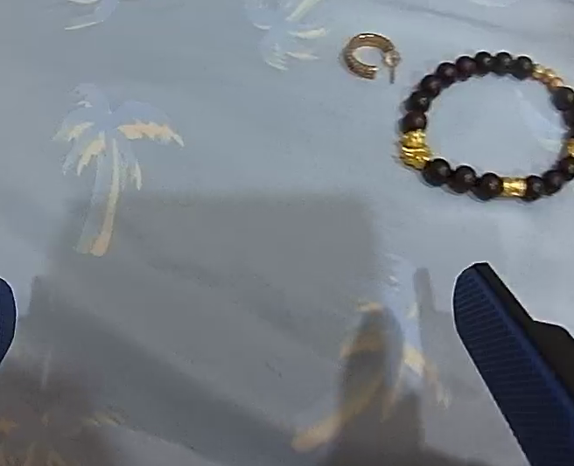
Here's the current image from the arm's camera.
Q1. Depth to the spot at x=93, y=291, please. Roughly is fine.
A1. 14 centimeters

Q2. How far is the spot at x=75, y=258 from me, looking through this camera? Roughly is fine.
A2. 15 centimeters

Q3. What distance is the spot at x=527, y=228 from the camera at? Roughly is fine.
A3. 15 centimeters

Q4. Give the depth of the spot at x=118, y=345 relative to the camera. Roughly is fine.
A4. 14 centimeters

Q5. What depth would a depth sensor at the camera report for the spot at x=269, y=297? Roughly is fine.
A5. 15 centimeters

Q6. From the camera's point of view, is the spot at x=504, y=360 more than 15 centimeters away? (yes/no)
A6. no

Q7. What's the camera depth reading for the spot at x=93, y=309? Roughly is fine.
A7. 14 centimeters

